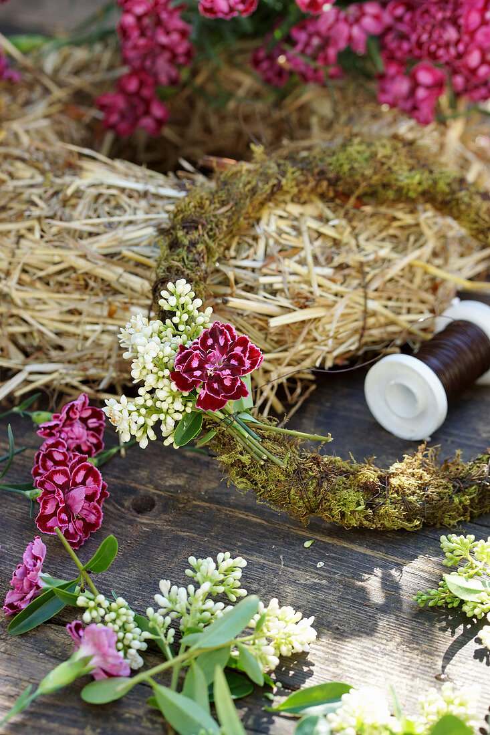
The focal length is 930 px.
> What's the pink carnation flower seen at [71, 500]'s width?
1.4 inches
> Looking at this photo, what's the depth of the white flower sprig seen at [158, 367]?
14.9 inches
> Give the depth of the flower stem seen at [295, 433] relative to the camera.
15.2 inches
